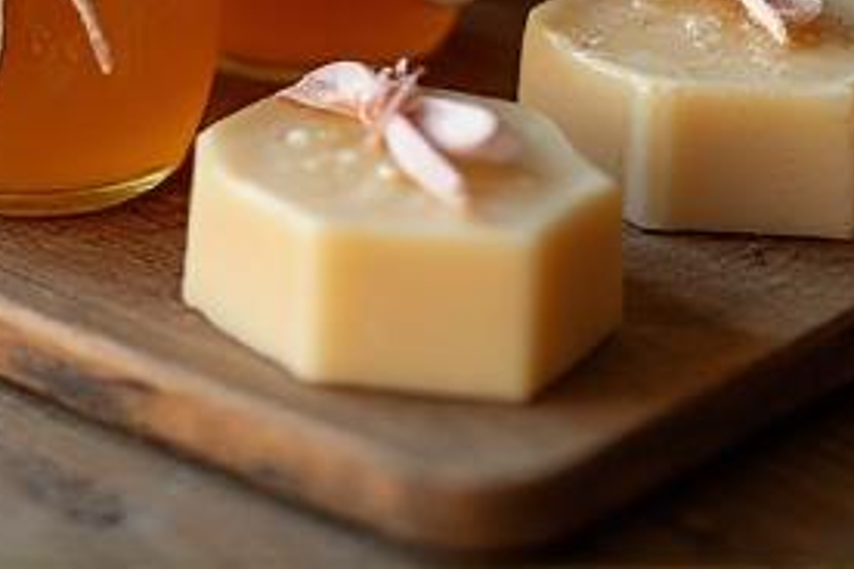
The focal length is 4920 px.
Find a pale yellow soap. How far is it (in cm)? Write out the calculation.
Position in the image: (400, 255)
Endpoints: (187, 224), (620, 289)
Apparent size = sqrt((620 - 187)^2 + (289 - 224)^2) = 438 px
Actual size: about 7.4 cm
Distance from the camera = focal length * actual size / apparent size = 4920 * 7.4 / 438 = 83.1 cm
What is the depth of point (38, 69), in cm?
87.4
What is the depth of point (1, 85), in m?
0.873
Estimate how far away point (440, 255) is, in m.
0.821
